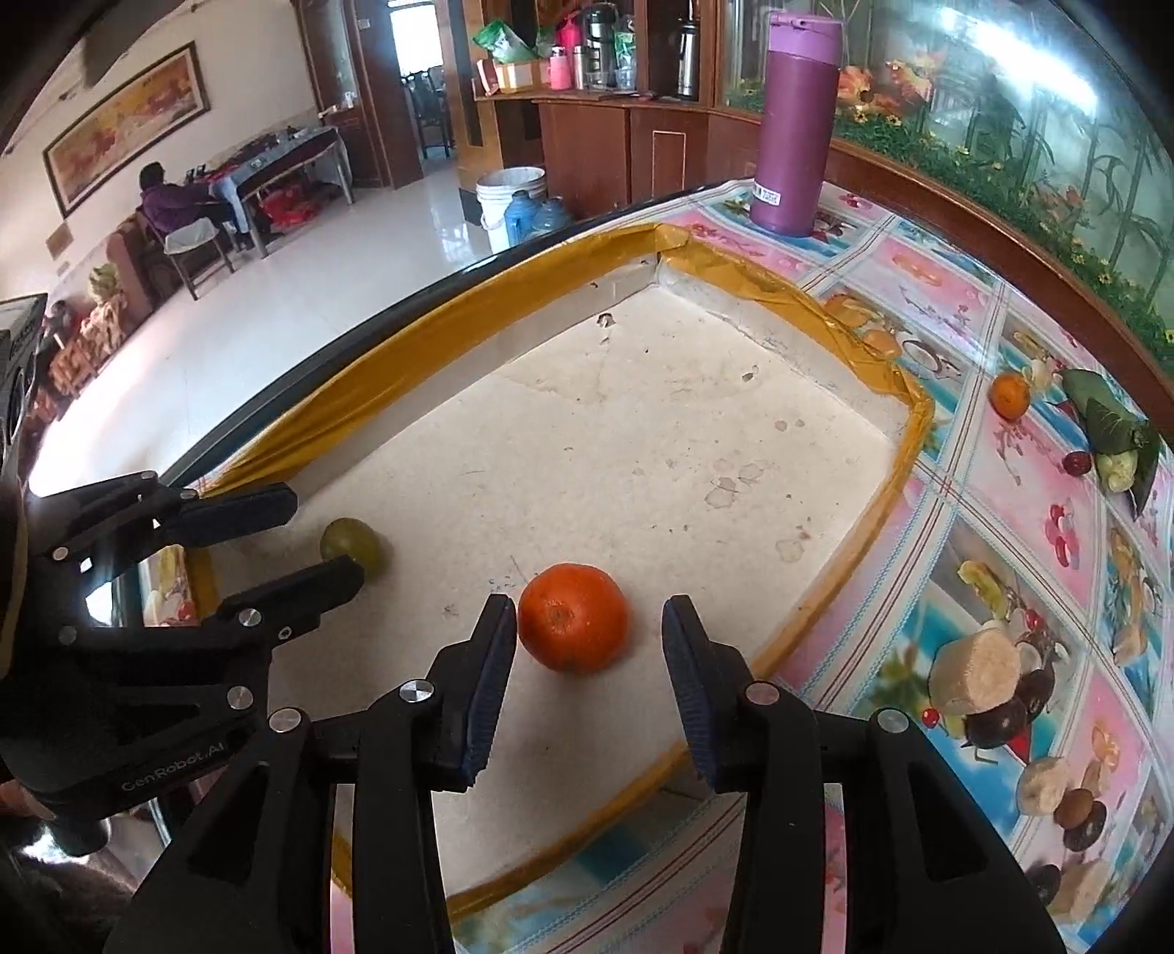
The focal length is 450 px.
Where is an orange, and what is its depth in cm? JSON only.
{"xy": [573, 618], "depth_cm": 12.9}
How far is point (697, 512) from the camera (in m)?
0.176
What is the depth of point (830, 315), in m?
0.185
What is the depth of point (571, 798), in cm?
11.9
